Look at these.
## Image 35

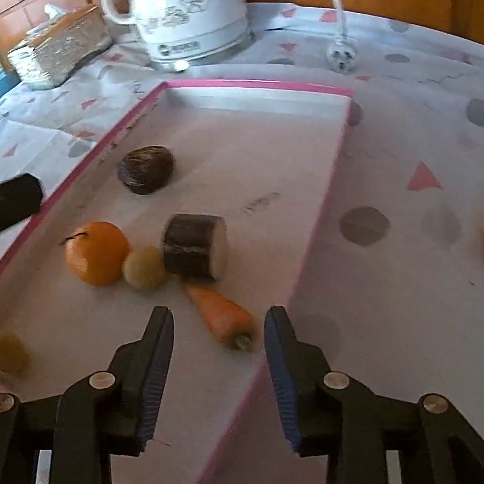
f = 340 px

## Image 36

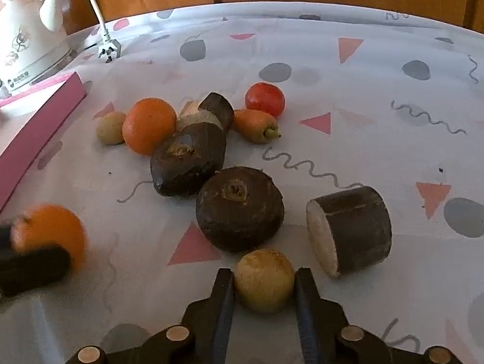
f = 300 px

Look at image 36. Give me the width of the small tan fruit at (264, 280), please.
24 mm
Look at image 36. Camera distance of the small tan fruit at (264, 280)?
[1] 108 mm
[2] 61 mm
1
